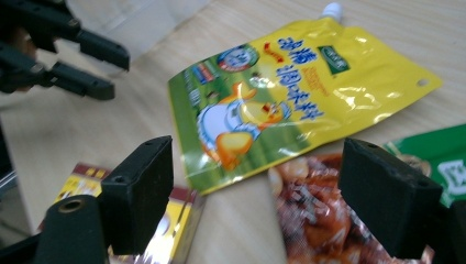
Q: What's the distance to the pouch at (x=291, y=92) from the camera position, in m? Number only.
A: 0.204
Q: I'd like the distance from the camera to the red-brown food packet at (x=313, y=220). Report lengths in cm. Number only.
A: 15.8
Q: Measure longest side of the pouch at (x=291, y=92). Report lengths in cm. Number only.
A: 20.0
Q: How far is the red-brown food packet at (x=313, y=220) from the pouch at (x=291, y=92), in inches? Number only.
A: 4.1
